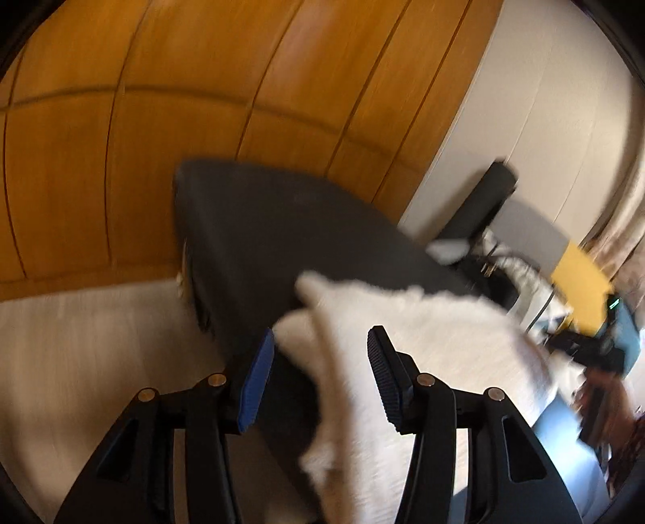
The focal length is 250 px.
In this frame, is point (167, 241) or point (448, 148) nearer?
point (167, 241)

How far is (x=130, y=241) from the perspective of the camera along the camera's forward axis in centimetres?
63.2

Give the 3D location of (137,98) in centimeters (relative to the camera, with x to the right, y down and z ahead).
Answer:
(-45.0, -42.7, 38.0)

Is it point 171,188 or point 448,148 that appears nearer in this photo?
point 171,188

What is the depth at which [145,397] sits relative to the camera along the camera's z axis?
61mm

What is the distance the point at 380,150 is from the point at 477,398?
3.842 ft

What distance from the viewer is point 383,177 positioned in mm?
1183

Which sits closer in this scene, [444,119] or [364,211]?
[364,211]

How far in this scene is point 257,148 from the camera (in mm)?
709

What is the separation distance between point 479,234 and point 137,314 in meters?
1.381

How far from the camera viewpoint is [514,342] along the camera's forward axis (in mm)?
343

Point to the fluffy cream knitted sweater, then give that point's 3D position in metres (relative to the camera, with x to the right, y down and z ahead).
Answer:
(435,363), at (0.125, 0.099, 0.227)

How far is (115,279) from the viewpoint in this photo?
26.26 inches

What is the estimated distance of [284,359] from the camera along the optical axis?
187 mm

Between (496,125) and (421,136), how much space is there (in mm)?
514

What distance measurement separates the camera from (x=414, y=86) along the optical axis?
0.853 meters

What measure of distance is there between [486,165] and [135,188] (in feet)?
5.373

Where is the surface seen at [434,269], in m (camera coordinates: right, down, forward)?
(0.237, -0.001, 0.463)
